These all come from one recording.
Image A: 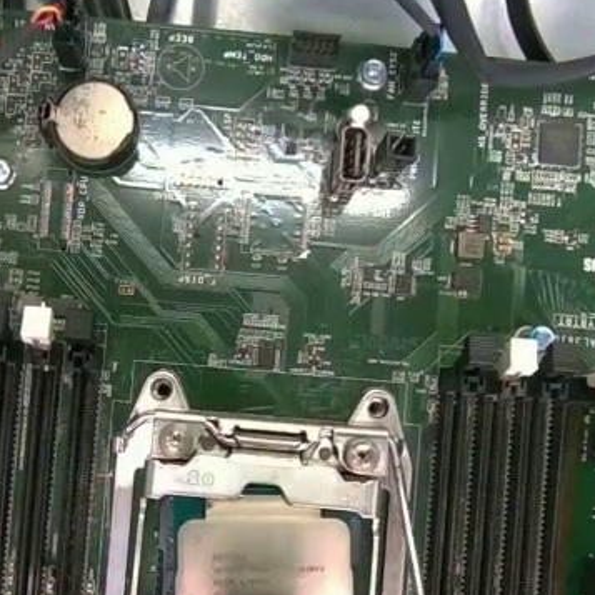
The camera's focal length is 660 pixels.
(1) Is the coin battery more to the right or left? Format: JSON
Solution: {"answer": "left"}
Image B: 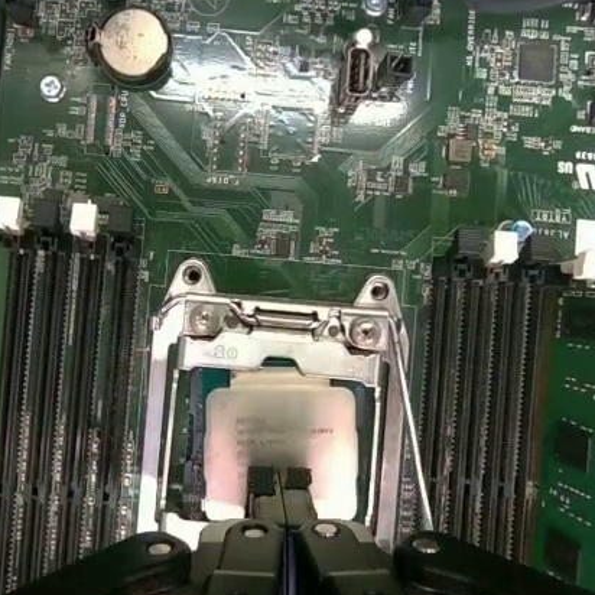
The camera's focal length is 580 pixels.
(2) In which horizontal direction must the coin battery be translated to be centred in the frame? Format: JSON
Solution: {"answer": "right"}
